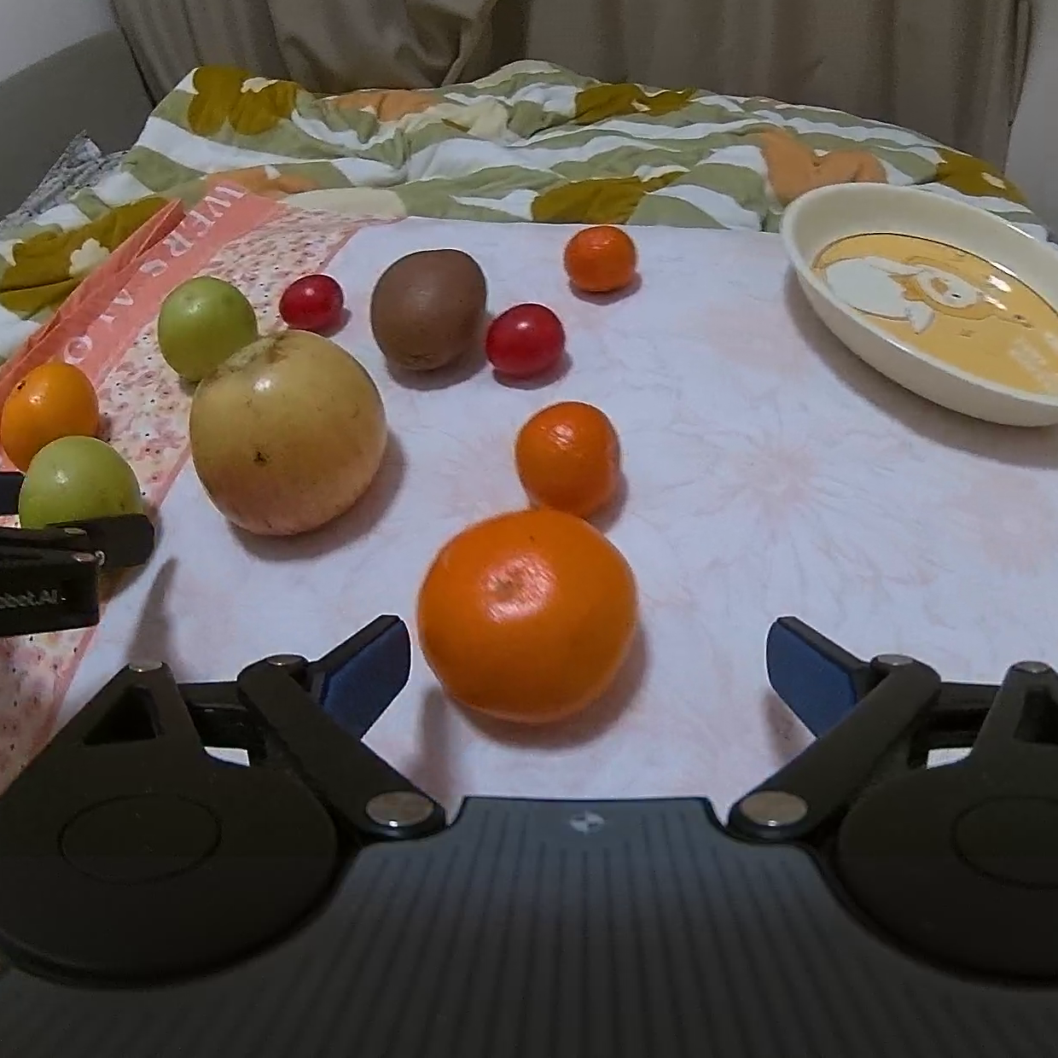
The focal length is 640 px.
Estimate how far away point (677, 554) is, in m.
0.206
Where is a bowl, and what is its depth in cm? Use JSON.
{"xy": [966, 309], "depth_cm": 29.2}
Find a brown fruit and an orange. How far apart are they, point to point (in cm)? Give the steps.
Brown fruit: pixel (430, 297), depth ≈ 25.5 cm
Orange: pixel (530, 601), depth ≈ 14.9 cm
Gap across the image ≈ 11.6 cm
Depth gap = 25.5 - 14.9 = 10.6 cm
Distance = √(gap across the image² + depth gap²) = √(11.6² + 10.6²) = 15.7 cm
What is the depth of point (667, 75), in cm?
123.9
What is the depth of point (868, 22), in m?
1.035
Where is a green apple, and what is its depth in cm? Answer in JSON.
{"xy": [207, 320], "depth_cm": 25.6}
